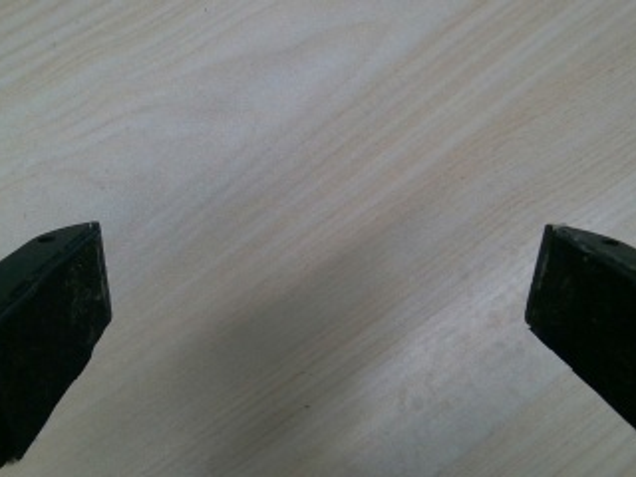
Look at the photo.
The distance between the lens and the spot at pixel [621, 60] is one hundred sixty-seven millimetres.
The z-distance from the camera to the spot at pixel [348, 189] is one hundred forty-eight millimetres.
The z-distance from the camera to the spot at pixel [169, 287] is one hundred thirty-six millimetres.
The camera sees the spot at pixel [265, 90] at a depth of one hundred forty-nine millimetres.
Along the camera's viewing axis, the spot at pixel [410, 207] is one hundred forty-nine millimetres out.
